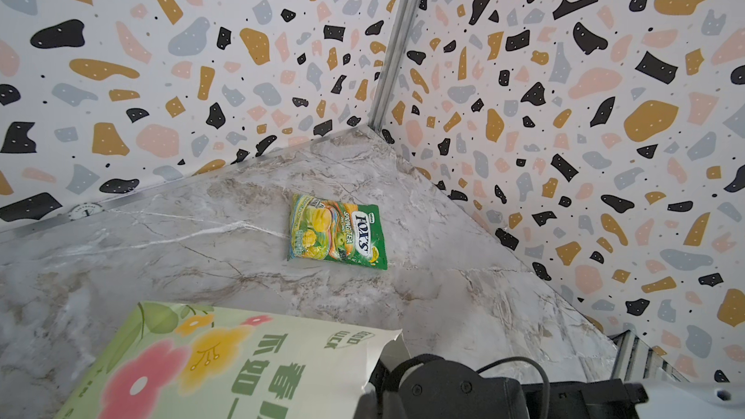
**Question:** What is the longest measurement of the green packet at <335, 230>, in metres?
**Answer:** 0.160 metres

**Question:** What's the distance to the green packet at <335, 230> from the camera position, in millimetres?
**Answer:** 508 millimetres

